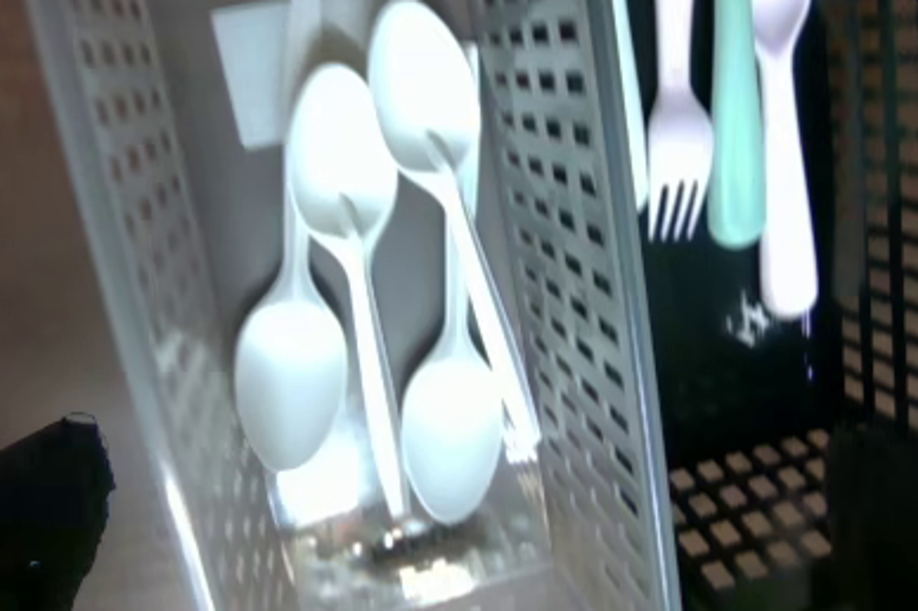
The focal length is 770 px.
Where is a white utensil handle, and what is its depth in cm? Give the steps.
Position in the image: (791, 275)
Edges: (789, 62), (789, 316)
Apparent span = 316 − 62 = 254 px
Actual span ≈ 10.0 cm
Distance from the camera = focal length × actual span ÷ apparent span = 770 × 10.0 ÷ 254 = 30.3 cm
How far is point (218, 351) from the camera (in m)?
0.250
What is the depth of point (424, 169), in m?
0.263
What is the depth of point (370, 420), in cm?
27.4
